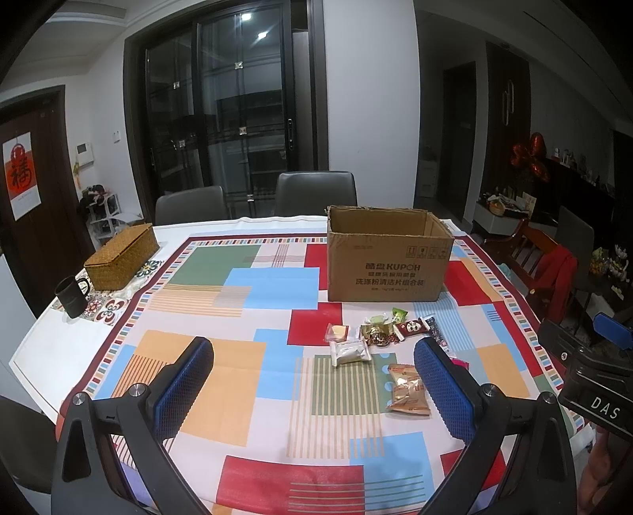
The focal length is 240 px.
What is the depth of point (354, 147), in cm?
136.0
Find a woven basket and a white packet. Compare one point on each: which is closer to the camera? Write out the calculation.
Woven basket: at (115, 263), depth ≈ 49.9 cm
White packet: at (348, 351), depth ≈ 34.6 cm
Depths: 34.6 < 49.9
Closer to the camera: white packet
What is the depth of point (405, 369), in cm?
29.9
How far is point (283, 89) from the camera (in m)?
1.235
